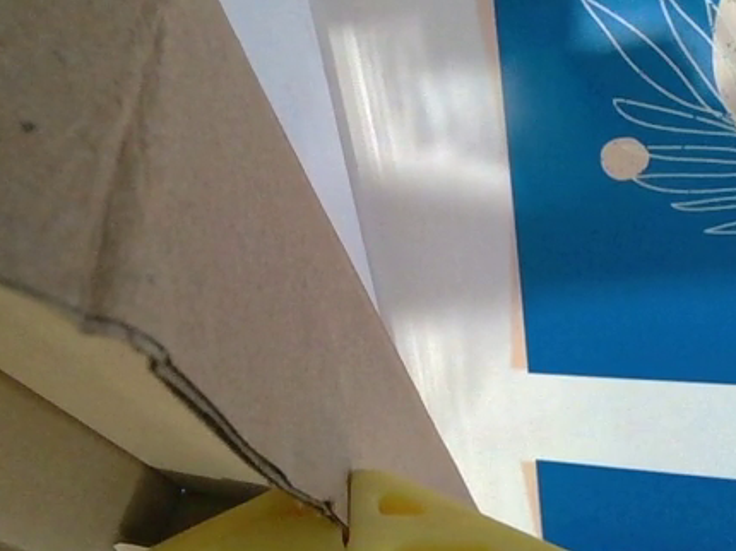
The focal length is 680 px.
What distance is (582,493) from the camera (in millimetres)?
754

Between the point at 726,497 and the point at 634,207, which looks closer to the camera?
the point at 634,207

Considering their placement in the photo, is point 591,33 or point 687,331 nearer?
point 591,33

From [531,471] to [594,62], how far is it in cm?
45.6

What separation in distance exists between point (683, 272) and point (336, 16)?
35.4 centimetres

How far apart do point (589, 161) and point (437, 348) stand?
24.8 centimetres

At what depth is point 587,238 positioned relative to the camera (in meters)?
0.576

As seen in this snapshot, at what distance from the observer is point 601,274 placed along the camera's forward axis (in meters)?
0.592

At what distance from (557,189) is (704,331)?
185 millimetres

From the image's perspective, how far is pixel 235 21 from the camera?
391 millimetres

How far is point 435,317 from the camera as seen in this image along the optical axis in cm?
67.0

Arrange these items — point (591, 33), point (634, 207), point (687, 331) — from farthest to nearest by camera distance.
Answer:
point (687, 331), point (634, 207), point (591, 33)

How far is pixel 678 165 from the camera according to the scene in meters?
0.519

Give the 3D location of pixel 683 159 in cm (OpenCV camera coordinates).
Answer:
(23.9, -8.8, 51.7)

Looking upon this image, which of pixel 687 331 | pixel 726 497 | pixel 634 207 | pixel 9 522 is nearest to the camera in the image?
pixel 9 522

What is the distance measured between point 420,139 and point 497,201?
85 millimetres

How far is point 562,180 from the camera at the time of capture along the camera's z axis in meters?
0.552

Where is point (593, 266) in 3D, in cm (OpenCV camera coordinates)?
(19.4, -0.9, 59.0)

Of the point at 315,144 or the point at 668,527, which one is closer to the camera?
the point at 315,144

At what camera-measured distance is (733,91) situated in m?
0.480

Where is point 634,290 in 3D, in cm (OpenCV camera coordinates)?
(23.0, 1.2, 59.2)

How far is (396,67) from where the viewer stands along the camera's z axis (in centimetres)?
53.4

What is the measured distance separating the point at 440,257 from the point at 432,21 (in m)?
0.214
